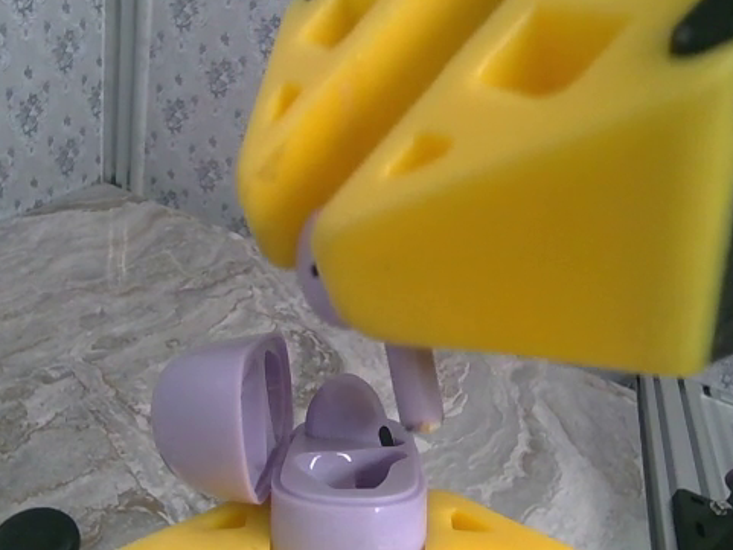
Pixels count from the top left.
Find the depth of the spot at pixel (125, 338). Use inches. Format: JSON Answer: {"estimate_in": 20.8}
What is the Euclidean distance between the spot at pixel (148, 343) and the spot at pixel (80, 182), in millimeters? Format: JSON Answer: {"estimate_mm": 365}
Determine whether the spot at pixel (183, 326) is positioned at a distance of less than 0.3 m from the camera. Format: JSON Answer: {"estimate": false}
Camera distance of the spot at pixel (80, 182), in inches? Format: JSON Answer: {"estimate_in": 30.8}
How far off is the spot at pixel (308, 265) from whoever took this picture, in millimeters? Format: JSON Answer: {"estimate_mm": 70}
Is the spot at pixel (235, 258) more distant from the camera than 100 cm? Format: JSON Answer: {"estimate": false}
